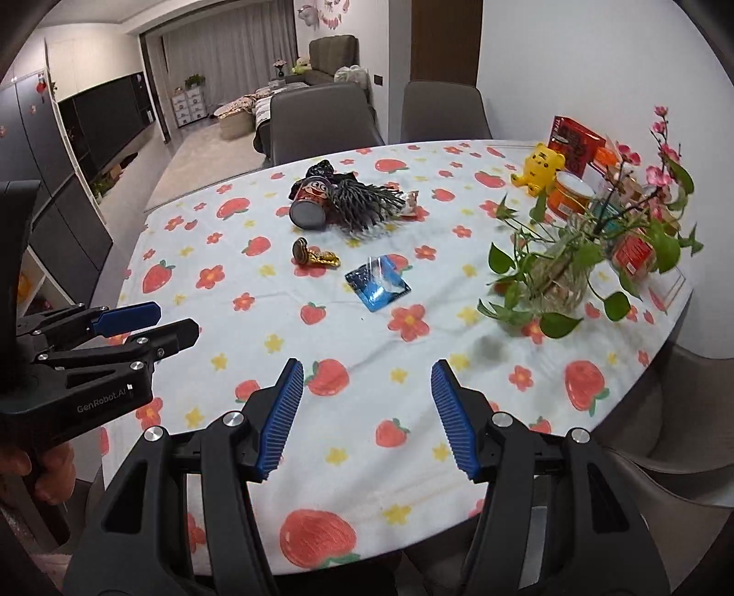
which farther the point at (282,237) or the point at (431,353):
The point at (282,237).
estimated depth of the point at (440,444):
10.2 inches.
depth order the point at (442,72) vs the point at (177,370) - farther:
The point at (442,72).
the point at (219,97) depth estimate:
161.5 inches.
the point at (219,97) to the point at (282,237) straight line:
237.0 inches.
the point at (271,70) distance to camera:
158.5 inches.
